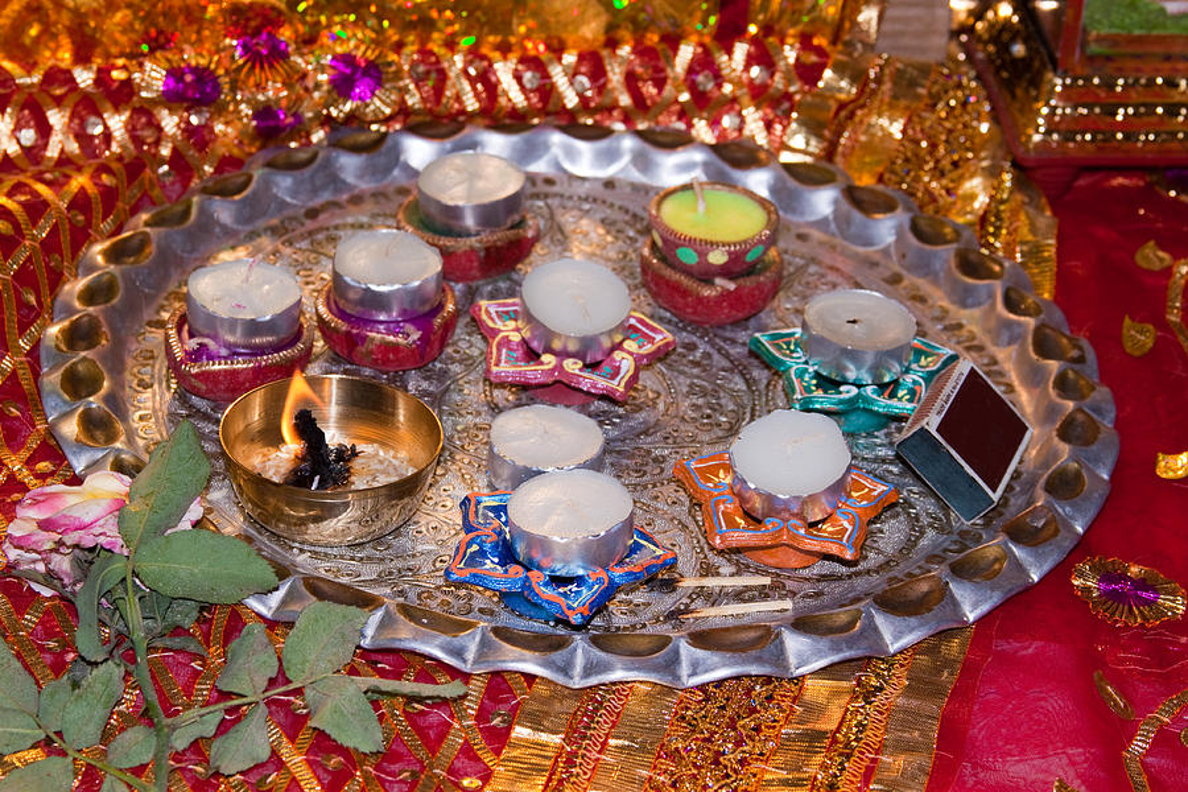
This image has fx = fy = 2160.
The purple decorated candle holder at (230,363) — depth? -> 72.1 centimetres
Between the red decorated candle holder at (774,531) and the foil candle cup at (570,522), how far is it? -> 6.9 centimetres
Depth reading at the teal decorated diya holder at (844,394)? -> 73.8 centimetres
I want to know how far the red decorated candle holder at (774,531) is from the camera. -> 68.3 centimetres
